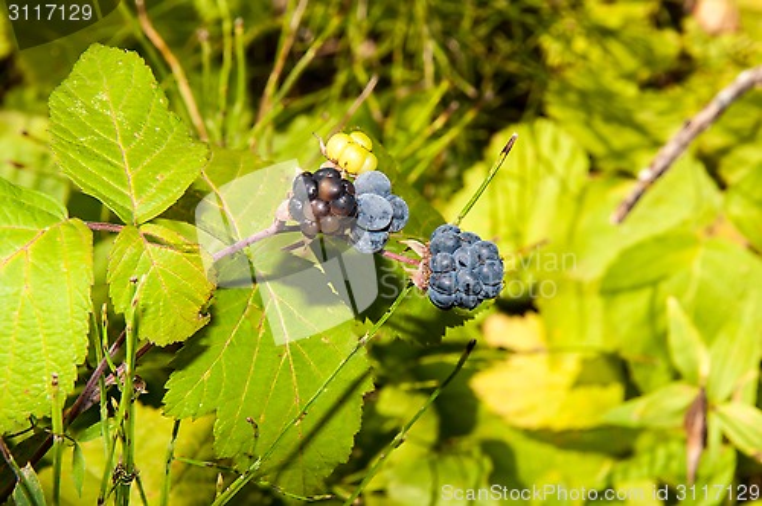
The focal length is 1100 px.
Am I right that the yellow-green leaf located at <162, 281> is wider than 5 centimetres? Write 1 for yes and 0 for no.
0

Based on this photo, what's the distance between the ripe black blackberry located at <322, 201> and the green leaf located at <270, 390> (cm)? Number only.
4.4

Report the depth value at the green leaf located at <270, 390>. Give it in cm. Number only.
20.5

